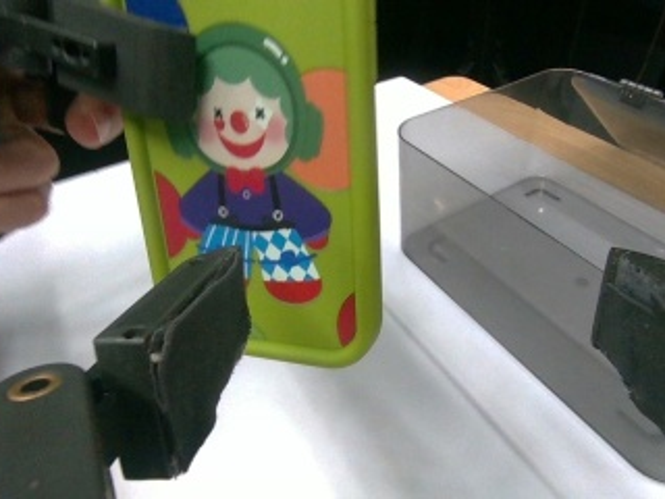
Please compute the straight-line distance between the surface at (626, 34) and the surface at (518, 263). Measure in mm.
1338 mm.

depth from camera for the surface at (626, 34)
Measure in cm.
117.3 cm.

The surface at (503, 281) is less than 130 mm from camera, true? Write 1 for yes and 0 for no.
0

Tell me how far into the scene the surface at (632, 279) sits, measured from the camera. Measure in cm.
7.5 cm.

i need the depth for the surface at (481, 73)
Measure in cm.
143.1 cm.

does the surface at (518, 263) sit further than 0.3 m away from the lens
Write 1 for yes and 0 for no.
0

